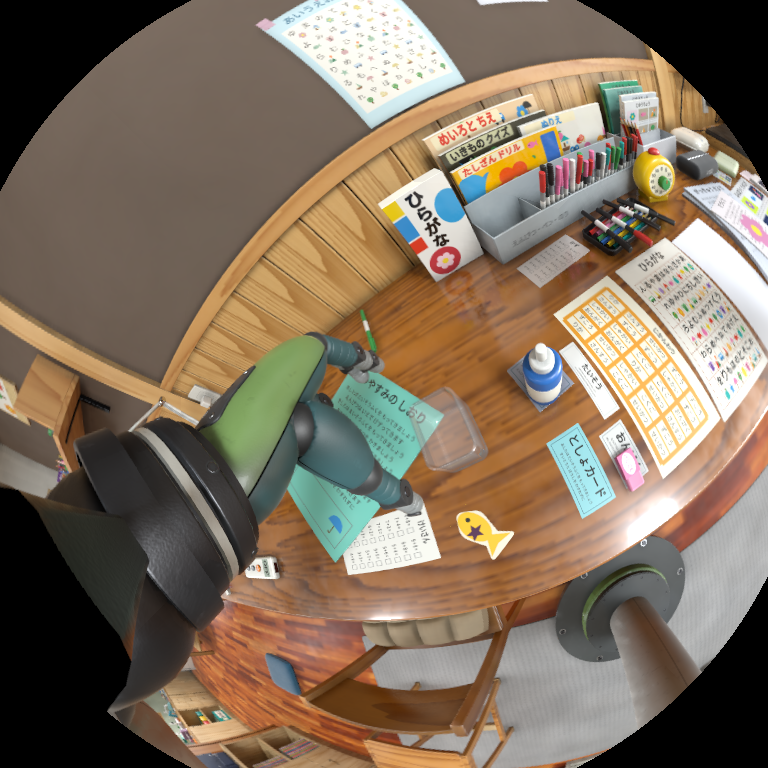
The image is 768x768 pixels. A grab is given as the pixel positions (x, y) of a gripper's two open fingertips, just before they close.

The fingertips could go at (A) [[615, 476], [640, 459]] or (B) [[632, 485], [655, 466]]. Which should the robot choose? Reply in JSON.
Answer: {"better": "A", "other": "finger_hits_object"}

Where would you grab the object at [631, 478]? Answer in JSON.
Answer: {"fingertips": [[613, 480], [642, 459]]}

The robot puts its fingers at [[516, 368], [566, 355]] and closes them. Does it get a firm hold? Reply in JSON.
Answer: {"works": true}

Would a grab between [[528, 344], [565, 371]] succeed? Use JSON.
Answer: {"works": true}

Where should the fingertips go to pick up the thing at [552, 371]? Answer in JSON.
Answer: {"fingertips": [[519, 368], [564, 364]]}

